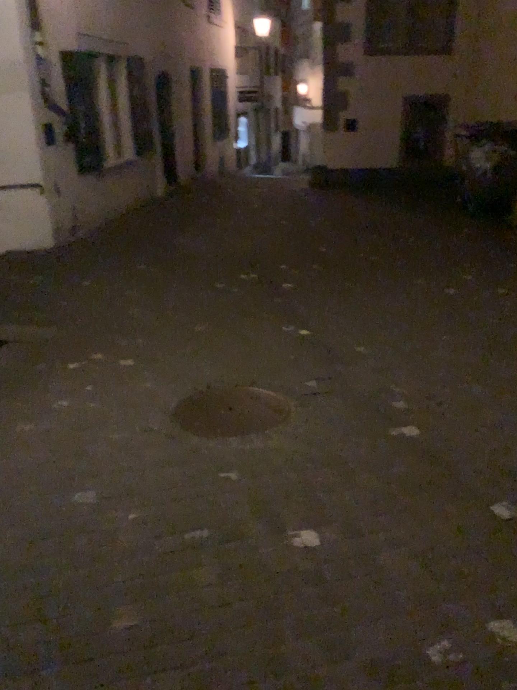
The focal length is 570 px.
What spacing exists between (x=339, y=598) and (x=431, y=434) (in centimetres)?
135

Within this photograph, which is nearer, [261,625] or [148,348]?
[261,625]

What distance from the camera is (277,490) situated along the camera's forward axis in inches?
101

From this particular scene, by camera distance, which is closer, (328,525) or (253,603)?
(253,603)

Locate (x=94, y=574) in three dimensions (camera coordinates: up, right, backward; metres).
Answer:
(-0.84, -0.58, -2.04)

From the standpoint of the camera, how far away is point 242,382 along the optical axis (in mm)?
3830

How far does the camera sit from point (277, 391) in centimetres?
368

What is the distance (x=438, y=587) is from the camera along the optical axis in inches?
76.3

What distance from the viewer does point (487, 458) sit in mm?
2781

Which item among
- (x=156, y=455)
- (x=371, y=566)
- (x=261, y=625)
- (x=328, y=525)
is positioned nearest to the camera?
(x=261, y=625)

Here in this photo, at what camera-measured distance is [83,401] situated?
3629mm

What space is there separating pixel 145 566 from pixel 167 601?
0.68 ft

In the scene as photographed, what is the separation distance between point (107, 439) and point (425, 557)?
175 cm

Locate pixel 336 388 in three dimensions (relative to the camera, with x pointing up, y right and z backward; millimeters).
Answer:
(-323, 506, -3670)

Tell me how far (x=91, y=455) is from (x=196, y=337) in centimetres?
198

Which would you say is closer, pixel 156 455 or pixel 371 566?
pixel 371 566

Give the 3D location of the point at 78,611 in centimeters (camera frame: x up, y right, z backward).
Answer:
(-89, -58, -187)

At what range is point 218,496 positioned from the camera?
2.52 metres

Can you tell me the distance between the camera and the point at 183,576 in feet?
6.61

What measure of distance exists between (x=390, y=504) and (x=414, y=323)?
8.36 ft

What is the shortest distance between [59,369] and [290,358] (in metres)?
1.71

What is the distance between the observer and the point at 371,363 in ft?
13.2

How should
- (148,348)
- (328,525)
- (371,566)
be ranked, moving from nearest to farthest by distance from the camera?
(371,566), (328,525), (148,348)
